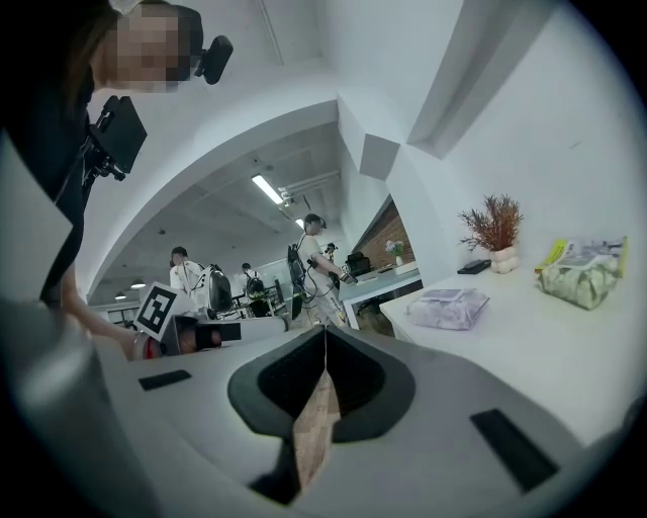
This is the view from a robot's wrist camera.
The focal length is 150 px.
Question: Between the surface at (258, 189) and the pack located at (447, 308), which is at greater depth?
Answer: That would be the surface at (258, 189).

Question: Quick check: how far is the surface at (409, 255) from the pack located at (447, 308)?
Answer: They're about 138.6 centimetres apart.

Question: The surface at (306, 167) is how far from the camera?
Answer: Its depth is about 291.8 centimetres.

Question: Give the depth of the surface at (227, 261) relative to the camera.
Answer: Around 457.6 centimetres.

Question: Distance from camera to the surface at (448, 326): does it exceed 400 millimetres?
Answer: no

